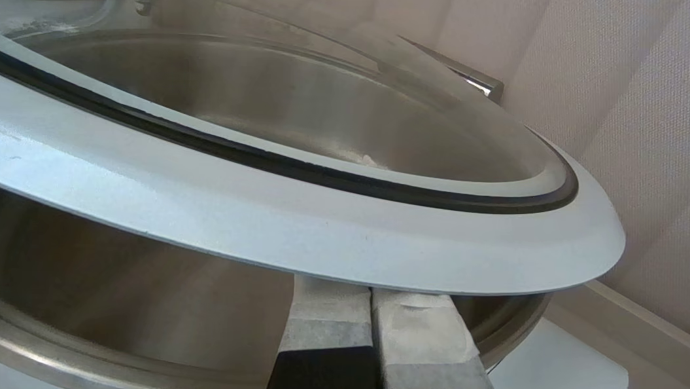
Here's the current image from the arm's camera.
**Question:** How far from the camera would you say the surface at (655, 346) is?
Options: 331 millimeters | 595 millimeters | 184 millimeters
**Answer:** 331 millimeters

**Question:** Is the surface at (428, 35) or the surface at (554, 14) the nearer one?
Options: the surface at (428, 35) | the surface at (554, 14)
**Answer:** the surface at (554, 14)

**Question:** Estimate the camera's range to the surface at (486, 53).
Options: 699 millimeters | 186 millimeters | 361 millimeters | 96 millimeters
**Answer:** 361 millimeters

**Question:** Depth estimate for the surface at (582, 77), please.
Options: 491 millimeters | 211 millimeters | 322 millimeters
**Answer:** 322 millimeters

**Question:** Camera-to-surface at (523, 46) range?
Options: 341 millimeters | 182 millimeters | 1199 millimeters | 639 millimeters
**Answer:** 341 millimeters

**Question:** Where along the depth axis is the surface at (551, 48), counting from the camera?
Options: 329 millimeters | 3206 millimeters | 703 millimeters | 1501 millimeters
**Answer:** 329 millimeters

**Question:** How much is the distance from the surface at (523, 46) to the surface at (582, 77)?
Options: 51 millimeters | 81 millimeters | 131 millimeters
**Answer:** 51 millimeters

